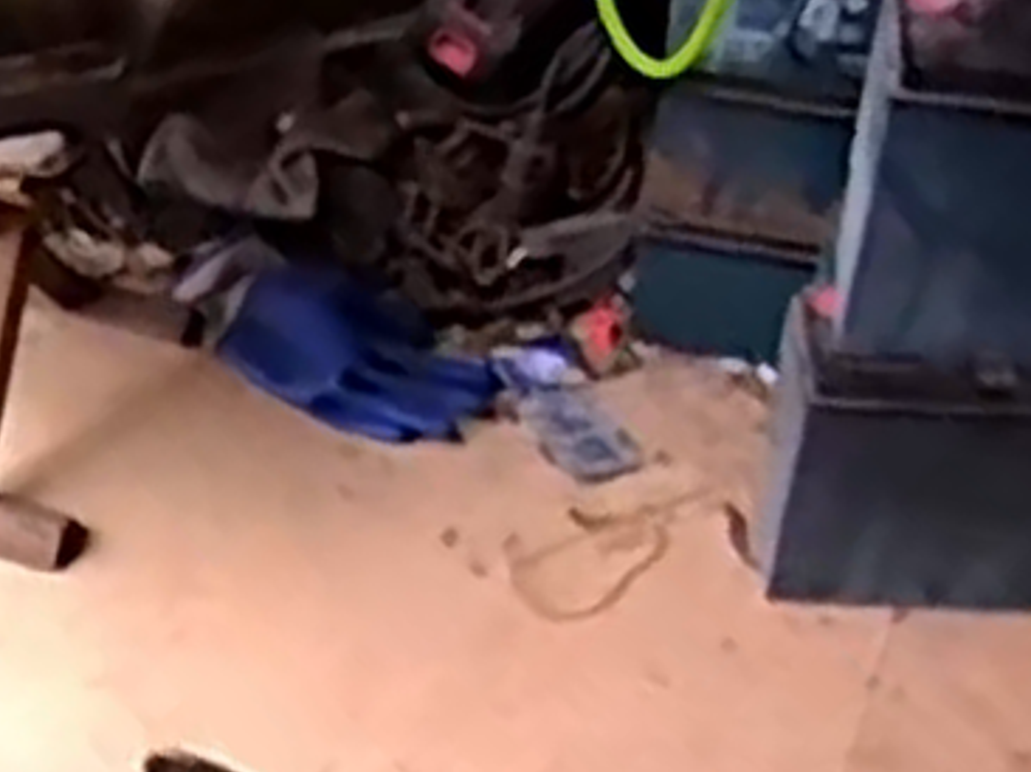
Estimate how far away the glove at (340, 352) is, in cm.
118.4
